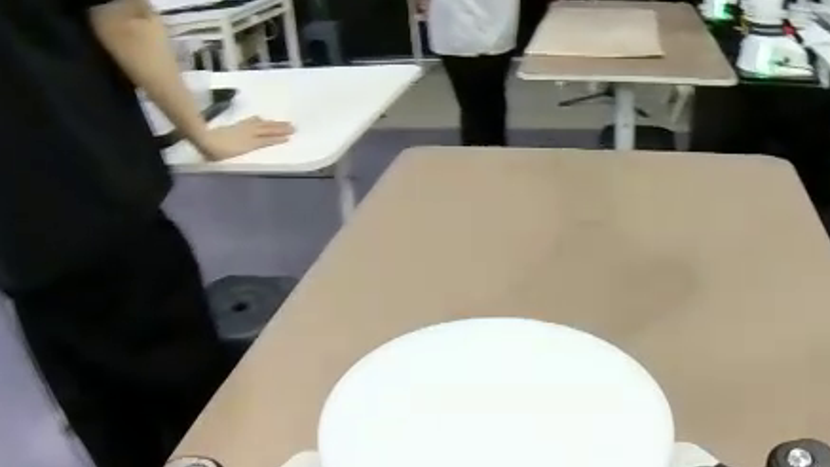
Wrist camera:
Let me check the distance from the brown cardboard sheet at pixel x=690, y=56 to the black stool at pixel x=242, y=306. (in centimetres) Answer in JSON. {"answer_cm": 141.4}
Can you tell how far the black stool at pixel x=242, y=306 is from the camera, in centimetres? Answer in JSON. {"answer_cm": 149.3}
